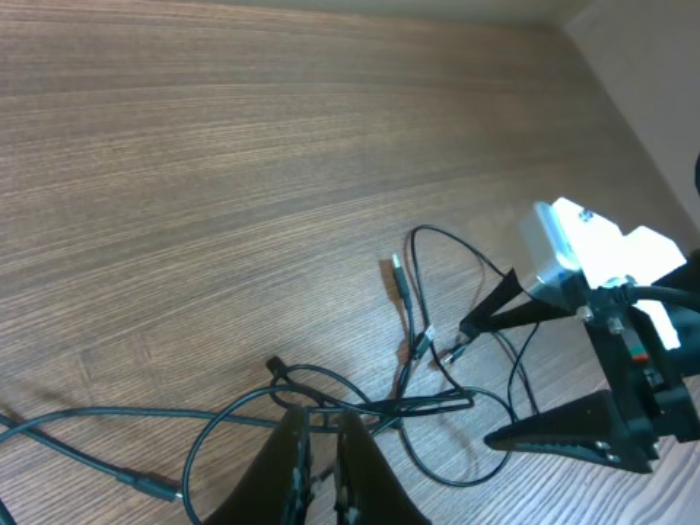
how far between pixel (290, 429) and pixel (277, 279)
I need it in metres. 0.285 metres or so.
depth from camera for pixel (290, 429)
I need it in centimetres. Close to 8.1 centimetres.
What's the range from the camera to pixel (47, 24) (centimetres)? 34.4 centimetres, roughly.
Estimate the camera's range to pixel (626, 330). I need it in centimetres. Maybe 22.7 centimetres.
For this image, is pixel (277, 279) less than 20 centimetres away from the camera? No
